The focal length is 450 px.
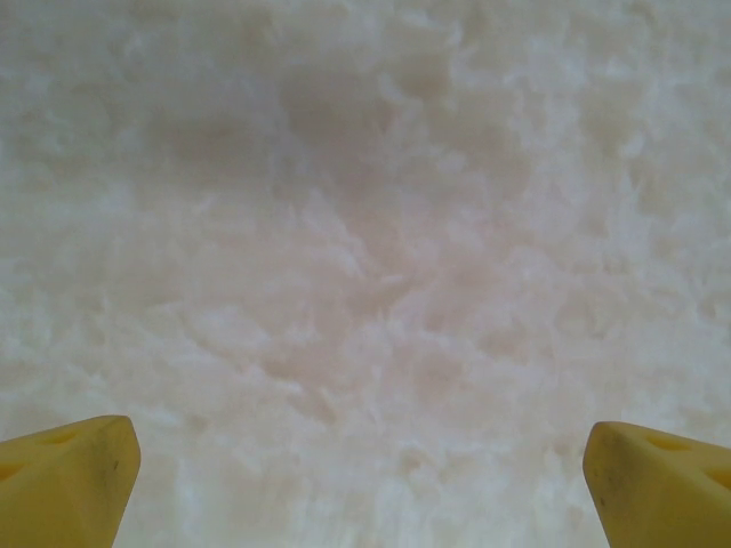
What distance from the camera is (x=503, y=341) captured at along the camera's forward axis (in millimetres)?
277

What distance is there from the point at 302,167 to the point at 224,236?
2.46 inches

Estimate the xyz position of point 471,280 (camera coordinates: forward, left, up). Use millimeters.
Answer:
(279, -70, -1)

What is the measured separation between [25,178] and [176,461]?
178mm

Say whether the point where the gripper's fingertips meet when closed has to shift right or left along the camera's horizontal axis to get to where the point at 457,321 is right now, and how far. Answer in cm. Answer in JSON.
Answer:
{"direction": "right", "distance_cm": 6.0}

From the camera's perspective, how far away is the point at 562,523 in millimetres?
267

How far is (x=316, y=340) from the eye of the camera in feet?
0.853

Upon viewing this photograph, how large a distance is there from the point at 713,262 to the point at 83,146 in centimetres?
41.1

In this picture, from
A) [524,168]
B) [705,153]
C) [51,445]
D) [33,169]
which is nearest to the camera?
[51,445]

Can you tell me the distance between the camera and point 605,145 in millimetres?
306

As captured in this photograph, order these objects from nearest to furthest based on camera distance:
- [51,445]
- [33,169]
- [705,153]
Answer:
[51,445], [33,169], [705,153]

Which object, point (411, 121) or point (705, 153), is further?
point (705, 153)

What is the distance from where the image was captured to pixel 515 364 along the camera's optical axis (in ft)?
0.905

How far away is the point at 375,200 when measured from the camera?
27.6 centimetres

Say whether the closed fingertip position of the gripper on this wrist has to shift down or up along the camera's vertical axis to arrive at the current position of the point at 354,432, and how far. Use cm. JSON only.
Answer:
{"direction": "down", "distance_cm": 5.4}

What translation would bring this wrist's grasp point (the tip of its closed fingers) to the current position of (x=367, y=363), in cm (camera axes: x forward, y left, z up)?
(16.9, -0.5, -1.6)

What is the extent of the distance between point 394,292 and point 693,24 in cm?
30.8

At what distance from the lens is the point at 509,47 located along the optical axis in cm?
30.5

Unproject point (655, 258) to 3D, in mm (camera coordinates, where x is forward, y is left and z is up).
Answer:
(300, -201, 13)

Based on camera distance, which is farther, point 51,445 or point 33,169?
point 33,169

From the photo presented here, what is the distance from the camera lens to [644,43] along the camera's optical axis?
1.059 ft

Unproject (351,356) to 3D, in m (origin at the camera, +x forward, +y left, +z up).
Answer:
(0.262, 0.004, -0.046)

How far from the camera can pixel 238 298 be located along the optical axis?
25.6 cm

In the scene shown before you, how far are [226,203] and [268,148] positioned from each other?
42 millimetres

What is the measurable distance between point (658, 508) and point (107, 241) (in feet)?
0.871

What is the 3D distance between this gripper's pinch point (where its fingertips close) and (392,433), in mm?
176

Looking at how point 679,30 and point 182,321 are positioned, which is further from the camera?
point 679,30
